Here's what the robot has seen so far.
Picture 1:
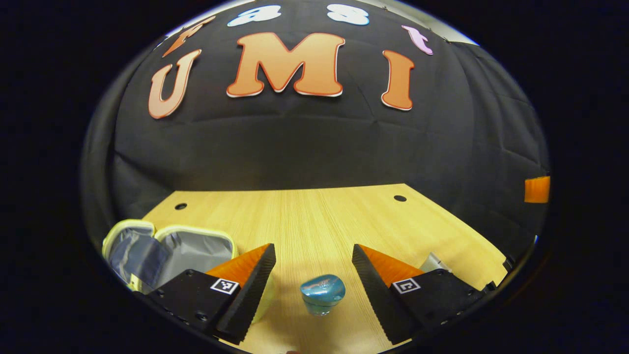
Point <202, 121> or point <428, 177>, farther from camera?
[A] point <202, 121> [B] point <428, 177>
[B]
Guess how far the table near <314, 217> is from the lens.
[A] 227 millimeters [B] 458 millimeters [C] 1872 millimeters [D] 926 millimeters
[B]
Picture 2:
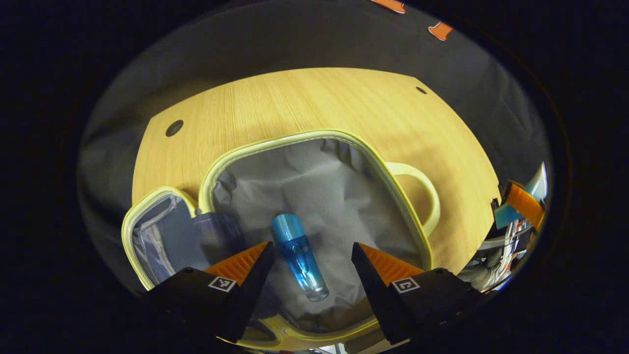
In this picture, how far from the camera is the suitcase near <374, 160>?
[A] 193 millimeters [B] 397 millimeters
[A]
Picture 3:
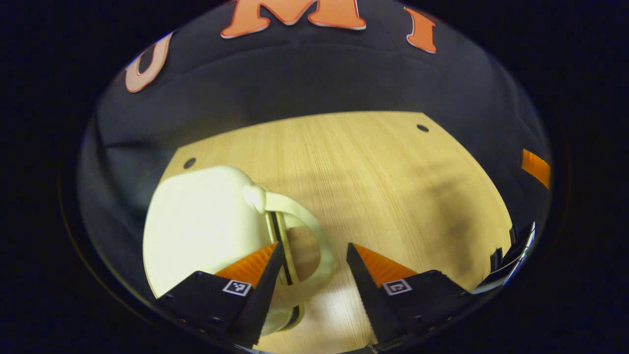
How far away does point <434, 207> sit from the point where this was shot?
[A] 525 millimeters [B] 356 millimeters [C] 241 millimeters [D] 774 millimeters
[C]
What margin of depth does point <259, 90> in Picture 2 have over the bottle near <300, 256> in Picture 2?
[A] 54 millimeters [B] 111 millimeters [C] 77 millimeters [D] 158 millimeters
[D]
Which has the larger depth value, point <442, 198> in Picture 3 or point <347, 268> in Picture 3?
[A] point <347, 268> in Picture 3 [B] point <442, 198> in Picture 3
[B]
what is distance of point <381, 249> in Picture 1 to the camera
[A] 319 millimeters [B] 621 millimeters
[A]
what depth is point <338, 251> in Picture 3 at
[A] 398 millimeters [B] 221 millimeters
[B]
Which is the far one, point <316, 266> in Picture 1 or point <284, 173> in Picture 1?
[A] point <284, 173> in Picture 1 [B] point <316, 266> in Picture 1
[A]
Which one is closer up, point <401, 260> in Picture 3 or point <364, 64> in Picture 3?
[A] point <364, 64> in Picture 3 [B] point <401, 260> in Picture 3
[B]
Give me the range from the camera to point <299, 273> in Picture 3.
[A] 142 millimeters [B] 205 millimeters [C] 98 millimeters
[B]
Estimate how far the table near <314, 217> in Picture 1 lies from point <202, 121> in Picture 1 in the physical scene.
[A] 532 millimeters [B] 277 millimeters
[A]
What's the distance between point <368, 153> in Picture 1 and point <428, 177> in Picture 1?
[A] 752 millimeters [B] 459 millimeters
[B]
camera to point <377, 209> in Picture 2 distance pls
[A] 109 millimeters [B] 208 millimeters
[B]
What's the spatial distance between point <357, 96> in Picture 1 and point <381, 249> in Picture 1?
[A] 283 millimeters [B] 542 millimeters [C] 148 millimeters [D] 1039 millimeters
[B]
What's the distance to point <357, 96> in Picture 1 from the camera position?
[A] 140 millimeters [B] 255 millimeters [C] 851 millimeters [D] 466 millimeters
[D]
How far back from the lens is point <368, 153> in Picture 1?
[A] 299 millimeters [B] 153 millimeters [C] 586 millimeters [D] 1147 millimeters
[C]
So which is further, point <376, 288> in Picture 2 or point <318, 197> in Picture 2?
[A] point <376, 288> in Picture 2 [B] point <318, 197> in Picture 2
[B]
